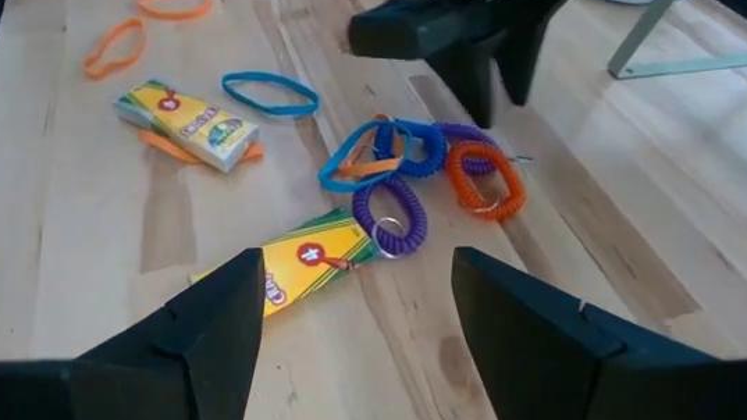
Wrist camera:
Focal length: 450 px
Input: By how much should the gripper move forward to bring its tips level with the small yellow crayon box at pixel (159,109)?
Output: ~8.0 in.
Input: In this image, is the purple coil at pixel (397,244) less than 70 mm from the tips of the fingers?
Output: No.
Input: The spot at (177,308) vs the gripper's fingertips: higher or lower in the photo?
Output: Lower.
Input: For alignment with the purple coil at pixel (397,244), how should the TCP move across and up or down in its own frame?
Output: Right: 1.2 in, then down: 2.6 in.
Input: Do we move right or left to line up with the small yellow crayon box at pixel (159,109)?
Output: Left.
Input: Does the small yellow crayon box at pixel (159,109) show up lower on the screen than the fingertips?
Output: No.
